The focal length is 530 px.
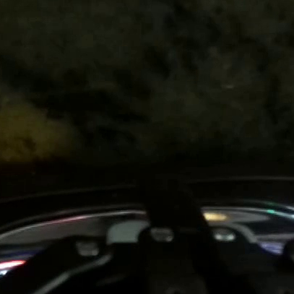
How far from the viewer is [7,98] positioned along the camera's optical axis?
18.8 centimetres

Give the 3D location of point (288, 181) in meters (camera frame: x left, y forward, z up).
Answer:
(-0.048, 0.193, -0.012)

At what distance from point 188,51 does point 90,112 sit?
4.1 centimetres

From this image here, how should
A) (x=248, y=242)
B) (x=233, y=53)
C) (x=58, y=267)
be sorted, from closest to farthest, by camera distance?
(x=58, y=267), (x=248, y=242), (x=233, y=53)

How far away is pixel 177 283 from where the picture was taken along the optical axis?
104 millimetres

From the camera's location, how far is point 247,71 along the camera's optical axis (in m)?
0.193

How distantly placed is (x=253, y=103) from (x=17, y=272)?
12.1 cm

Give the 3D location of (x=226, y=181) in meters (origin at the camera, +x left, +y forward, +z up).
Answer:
(-0.027, 0.190, -0.012)

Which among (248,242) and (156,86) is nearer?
(248,242)

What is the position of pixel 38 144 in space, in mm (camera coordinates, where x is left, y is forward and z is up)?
(42, 203, 1)

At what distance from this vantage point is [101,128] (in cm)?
20.2

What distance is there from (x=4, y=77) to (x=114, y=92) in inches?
1.57

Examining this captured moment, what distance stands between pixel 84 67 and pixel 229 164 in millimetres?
65

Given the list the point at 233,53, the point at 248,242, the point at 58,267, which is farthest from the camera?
the point at 233,53

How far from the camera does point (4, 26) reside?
169 millimetres

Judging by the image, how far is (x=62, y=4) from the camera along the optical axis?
16.7 cm

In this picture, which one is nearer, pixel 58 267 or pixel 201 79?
pixel 58 267

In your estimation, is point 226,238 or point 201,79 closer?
point 226,238

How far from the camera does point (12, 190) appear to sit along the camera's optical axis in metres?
0.196

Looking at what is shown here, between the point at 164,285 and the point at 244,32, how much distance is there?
107 millimetres

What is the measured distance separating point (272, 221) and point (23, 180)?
9.2cm

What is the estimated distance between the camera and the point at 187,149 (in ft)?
0.702

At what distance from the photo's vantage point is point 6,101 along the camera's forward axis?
18.8 centimetres
